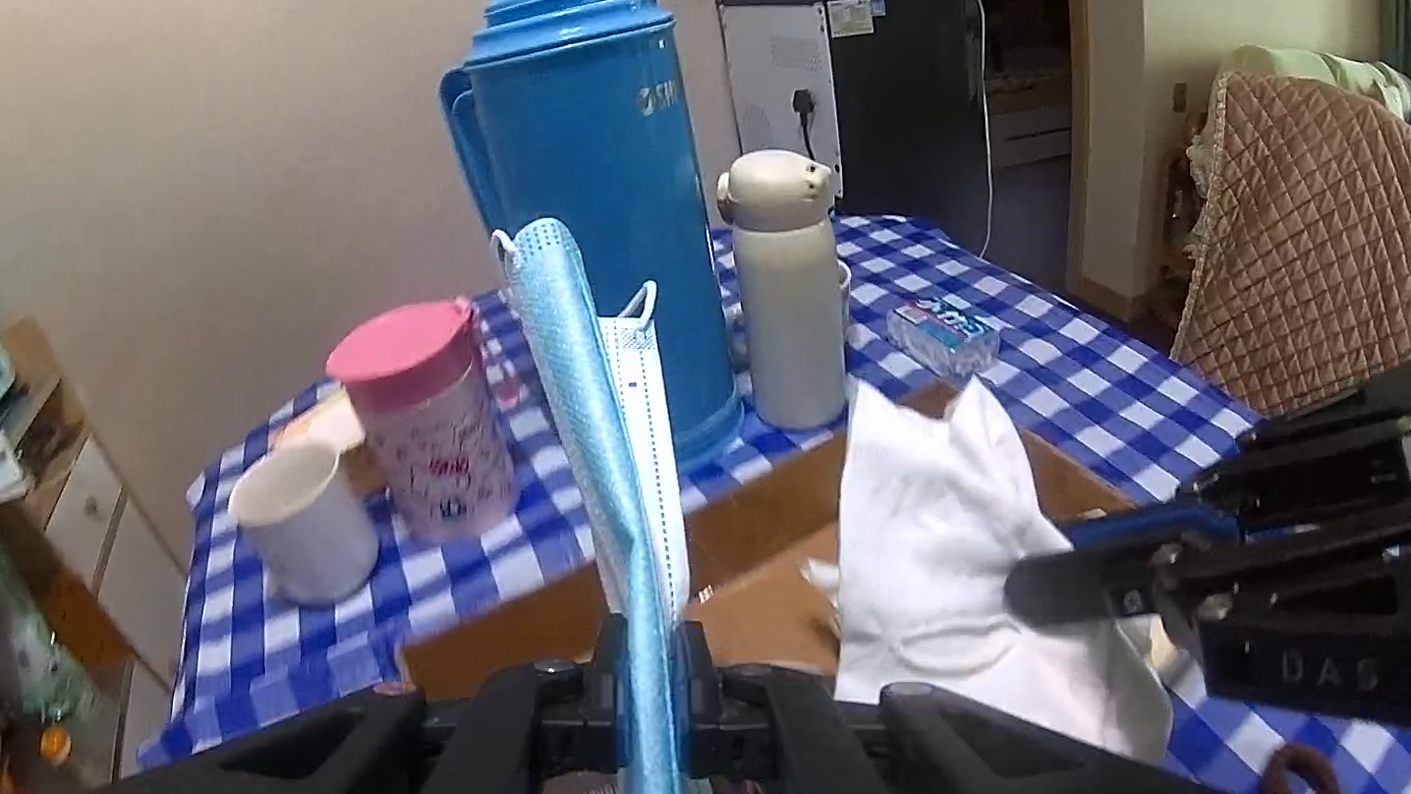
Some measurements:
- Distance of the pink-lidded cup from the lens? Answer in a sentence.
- The camera is separated from the pink-lidded cup by 40.1 cm.
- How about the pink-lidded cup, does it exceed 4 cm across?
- Yep.
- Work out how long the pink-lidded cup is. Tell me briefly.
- Along its longest axis, the pink-lidded cup measures 15.4 cm.
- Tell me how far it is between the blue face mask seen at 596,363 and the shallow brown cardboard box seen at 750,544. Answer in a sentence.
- Between the blue face mask seen at 596,363 and the shallow brown cardboard box seen at 750,544, the distance is 25.0 cm.
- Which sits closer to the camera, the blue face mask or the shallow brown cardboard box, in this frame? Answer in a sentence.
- Of the blue face mask and the shallow brown cardboard box, the one in front from the camera's view is the blue face mask.
